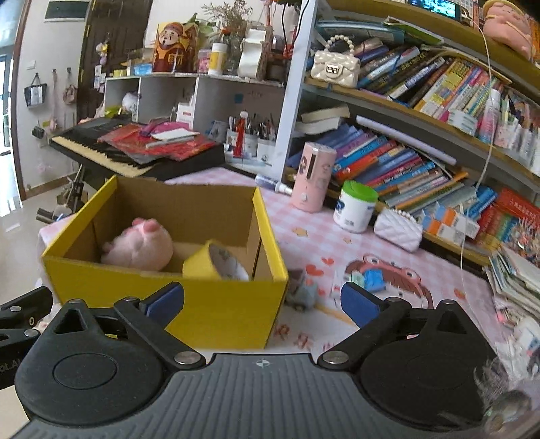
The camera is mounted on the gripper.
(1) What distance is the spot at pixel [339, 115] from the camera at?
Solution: About 62.6 centimeters from the camera.
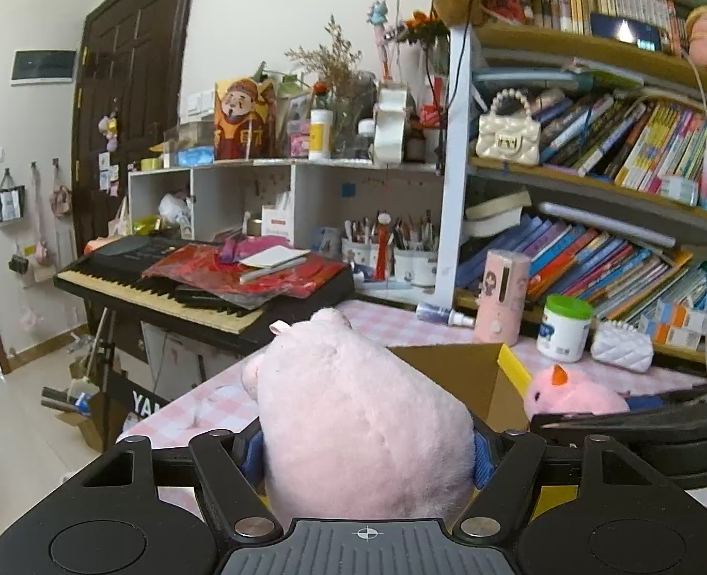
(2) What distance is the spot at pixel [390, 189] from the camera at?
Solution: About 107.2 centimeters from the camera.
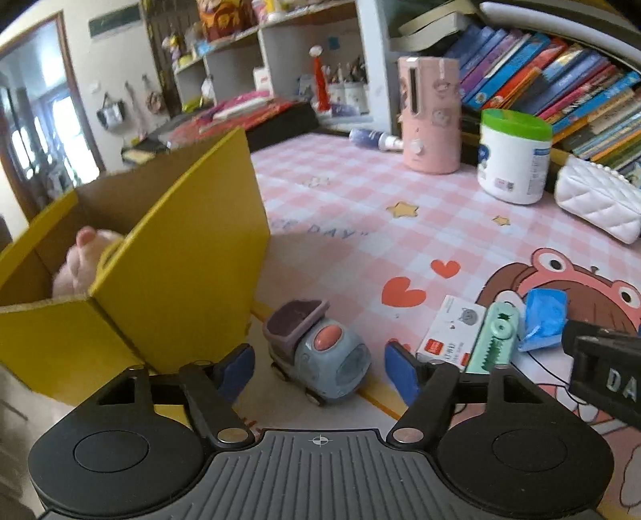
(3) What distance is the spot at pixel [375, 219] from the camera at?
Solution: About 30.1 centimeters from the camera.
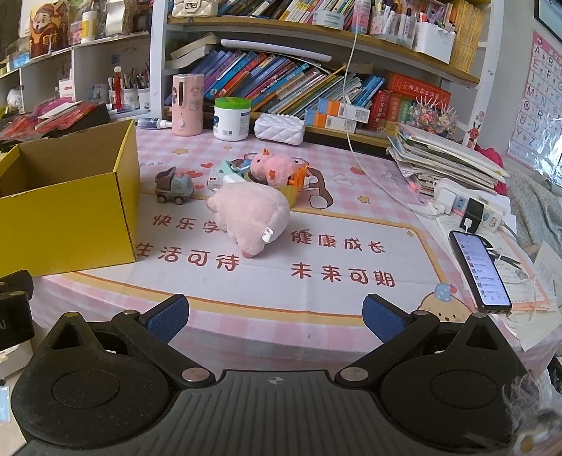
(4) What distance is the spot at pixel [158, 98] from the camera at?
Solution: About 65.0 centimeters from the camera.
